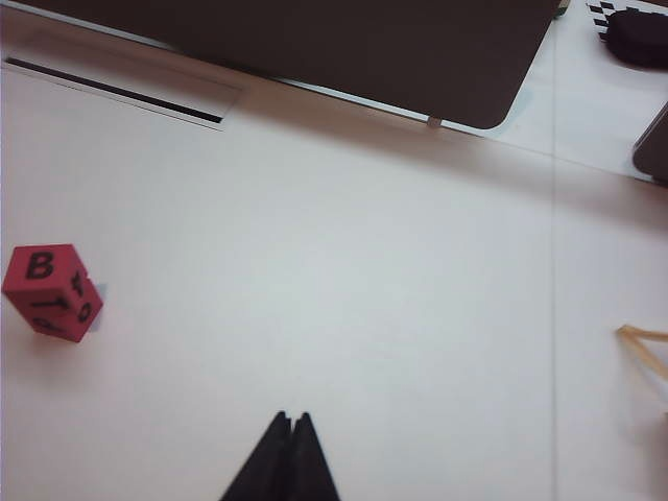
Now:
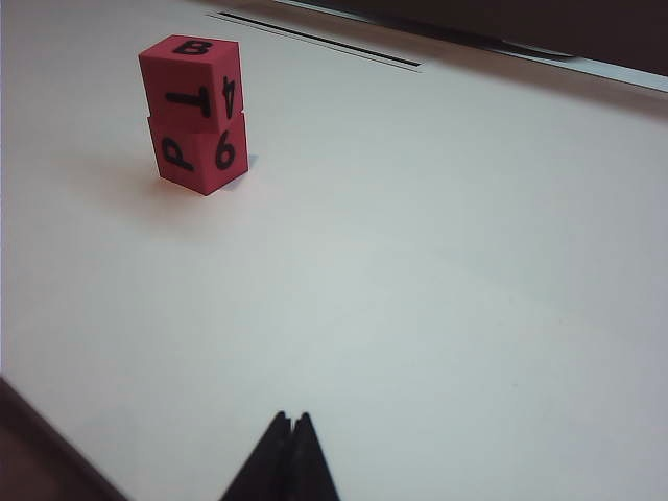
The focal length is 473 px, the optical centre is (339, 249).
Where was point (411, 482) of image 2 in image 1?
out of view
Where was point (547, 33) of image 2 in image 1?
[319, 77]
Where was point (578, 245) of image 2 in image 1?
[337, 315]
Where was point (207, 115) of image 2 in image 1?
[66, 308]
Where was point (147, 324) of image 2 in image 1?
[78, 471]
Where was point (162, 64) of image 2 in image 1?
[22, 292]
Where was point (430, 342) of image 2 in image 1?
[252, 426]
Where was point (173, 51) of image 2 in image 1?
[26, 276]
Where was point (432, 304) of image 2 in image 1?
[252, 395]
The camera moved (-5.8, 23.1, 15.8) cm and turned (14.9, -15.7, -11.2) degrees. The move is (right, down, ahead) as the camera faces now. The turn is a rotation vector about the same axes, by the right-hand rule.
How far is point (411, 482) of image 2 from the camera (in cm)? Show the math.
Match in image 1: out of view, so can't triangulate
Depth: about 20.4 cm
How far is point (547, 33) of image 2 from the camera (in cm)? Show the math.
Match in image 1: (319, 77)
Lens distortion: small
Corrected for the turn = (319, 77) rotated by (-14.9, 15.7, 11.2) degrees = (470, 215)
Disparity in y = 215 - 33 = 182 px
Pixels from centre = 215 - 249 = -34 px
Depth = (focal length * move down - pixels from centre * move ahead) / disparity = (473 * 23.1 - (-34) * 15.8) / 182 = (10926.3 - (-537.2)) / 182 = 11463.5 / 182 = 63.0 cm
